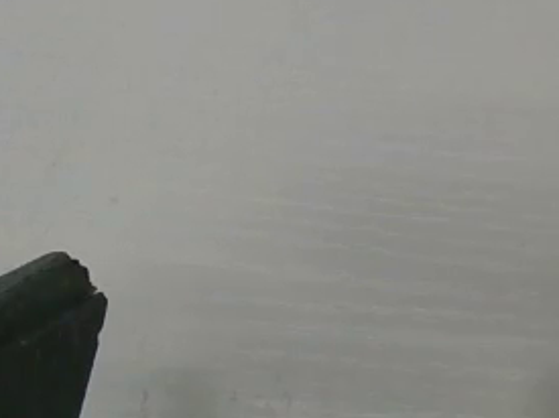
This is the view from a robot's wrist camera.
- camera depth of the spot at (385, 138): 8.4 in.
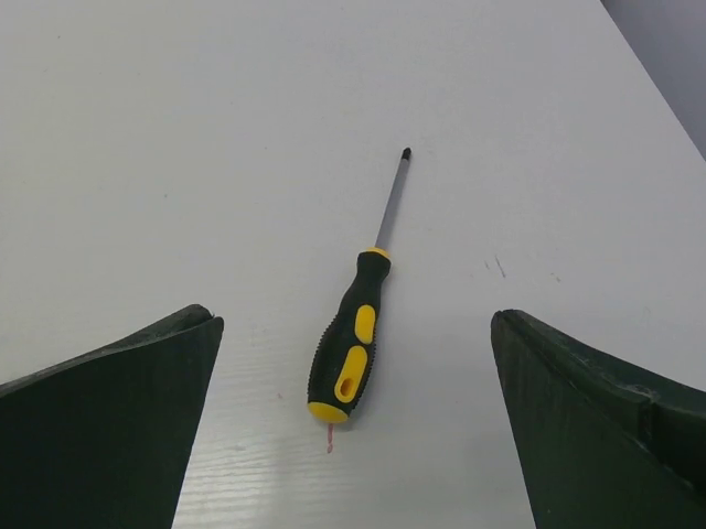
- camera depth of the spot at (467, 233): 12.1 in.
